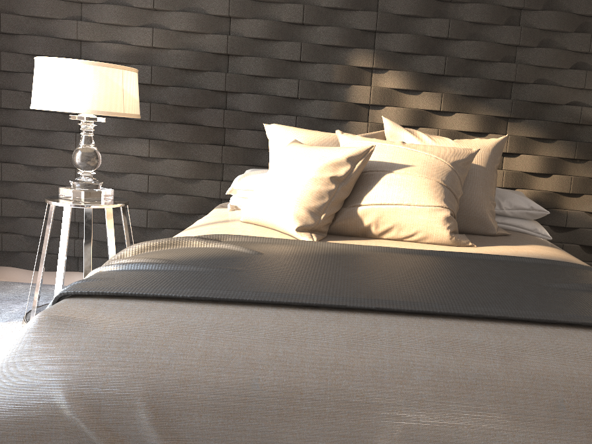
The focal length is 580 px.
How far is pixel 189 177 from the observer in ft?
11.1

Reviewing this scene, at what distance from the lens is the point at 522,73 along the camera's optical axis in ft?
10.2

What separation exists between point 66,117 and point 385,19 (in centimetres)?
184

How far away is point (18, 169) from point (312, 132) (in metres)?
1.76

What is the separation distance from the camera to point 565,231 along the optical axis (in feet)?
10.7

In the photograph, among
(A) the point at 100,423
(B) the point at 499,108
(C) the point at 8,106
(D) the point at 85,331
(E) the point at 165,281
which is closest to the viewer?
(A) the point at 100,423

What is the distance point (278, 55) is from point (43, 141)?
55.0 inches

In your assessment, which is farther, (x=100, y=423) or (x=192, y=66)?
(x=192, y=66)

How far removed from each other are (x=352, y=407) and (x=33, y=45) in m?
2.93

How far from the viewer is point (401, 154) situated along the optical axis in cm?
237

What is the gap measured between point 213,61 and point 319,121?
0.66 meters

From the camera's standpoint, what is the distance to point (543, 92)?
3.12 meters

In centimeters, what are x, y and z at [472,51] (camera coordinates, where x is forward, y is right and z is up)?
(313, 98, 95)

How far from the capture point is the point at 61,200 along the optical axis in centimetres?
286

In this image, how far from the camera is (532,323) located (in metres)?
1.40

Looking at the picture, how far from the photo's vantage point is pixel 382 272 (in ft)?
5.54

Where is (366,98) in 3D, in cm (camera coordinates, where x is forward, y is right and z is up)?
(322, 39, 68)

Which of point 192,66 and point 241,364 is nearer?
point 241,364

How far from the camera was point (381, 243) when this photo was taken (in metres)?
2.22

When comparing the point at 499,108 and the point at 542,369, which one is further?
the point at 499,108

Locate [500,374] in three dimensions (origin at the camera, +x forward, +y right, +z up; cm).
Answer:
(123, 45, -33)

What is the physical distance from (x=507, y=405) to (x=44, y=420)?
3.11ft

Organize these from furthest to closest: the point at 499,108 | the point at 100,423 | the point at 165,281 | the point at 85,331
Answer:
the point at 499,108, the point at 165,281, the point at 85,331, the point at 100,423
